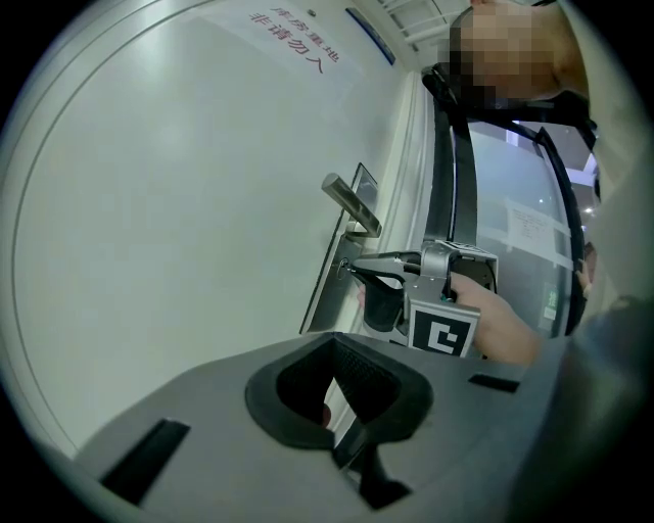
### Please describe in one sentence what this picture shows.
A wide-angle view shows a pale door with a metal lever handle, while a person beside it holds a gripper device near the lock plate.

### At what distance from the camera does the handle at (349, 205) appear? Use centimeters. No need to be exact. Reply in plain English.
Looks like 19 cm.

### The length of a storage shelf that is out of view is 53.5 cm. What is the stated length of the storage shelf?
The stated length of the storage shelf is 53.5 cm.

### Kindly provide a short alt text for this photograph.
A hand-held gripper is positioned near the lock of a door.

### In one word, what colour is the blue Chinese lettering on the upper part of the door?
Red

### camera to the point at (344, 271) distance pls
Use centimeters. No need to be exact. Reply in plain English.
27 cm.

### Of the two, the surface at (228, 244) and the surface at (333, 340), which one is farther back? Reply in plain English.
The surface at (228, 244) is more distant.

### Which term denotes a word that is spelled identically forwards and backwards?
A palindrome

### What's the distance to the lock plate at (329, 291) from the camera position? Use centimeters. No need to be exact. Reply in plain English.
Its depth is about 26 cm.

